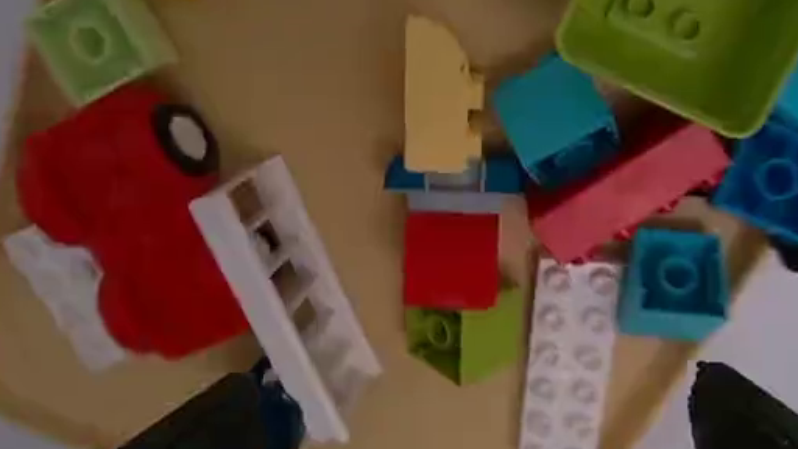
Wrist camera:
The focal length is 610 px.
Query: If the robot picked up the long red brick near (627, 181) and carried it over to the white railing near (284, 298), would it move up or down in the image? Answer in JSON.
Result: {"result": "down"}
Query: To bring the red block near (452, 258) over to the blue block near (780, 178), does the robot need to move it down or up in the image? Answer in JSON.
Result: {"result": "up"}
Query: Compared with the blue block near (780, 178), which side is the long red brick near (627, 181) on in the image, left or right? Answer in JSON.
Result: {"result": "left"}
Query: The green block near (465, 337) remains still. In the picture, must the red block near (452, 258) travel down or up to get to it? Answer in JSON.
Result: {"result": "down"}
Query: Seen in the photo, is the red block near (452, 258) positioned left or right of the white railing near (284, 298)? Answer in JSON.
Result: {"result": "right"}
